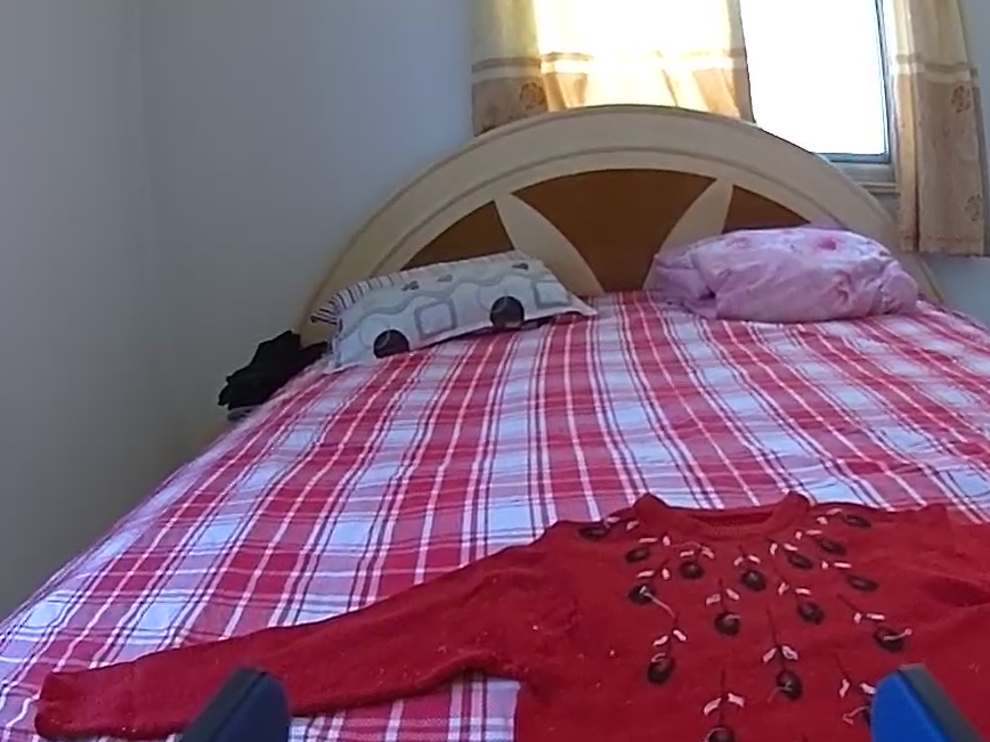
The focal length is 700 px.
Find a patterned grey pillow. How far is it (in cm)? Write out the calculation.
Position in the image: (383, 316)
Endpoints: (336, 327), (558, 279)
Size in the image = √((558 - 336)² + (327 - 279)²) = 227 px
Actual size ≈ 52.9 cm
Depth = focal length × actual size / size in the image = 700 × 52.9 / 227 = 163.1 cm
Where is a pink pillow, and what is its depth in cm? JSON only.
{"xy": [782, 275], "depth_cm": 149.4}
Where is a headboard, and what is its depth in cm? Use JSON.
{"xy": [618, 182], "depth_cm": 184.3}
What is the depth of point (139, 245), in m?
1.801
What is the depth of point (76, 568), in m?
0.665
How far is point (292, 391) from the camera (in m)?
1.344
